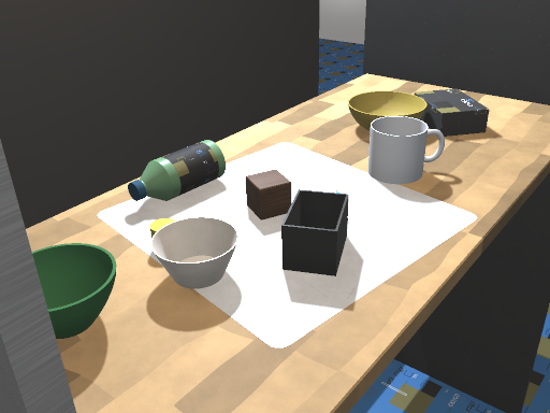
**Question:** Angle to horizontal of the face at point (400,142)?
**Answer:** 90°

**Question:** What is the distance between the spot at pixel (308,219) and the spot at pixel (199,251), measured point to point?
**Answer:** 16.1 cm

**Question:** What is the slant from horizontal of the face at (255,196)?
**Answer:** 90°

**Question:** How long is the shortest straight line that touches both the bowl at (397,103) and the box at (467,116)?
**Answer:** 0.9 cm

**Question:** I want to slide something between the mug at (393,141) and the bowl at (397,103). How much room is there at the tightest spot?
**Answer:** 8.5 cm

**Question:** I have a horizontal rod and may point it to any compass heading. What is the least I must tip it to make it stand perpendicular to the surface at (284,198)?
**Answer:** 0°

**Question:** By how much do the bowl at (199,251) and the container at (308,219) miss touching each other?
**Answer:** 5.4 cm

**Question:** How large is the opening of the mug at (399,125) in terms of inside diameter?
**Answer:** 9.0 cm

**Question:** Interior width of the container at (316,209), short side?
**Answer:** 6.4 cm

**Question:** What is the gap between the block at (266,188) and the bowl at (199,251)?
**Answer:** 9.8 cm

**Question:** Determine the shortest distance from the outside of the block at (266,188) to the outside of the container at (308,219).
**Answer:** 5.1 cm

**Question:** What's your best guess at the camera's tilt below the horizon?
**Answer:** 29°

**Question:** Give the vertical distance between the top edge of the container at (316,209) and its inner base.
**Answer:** 6.4 cm

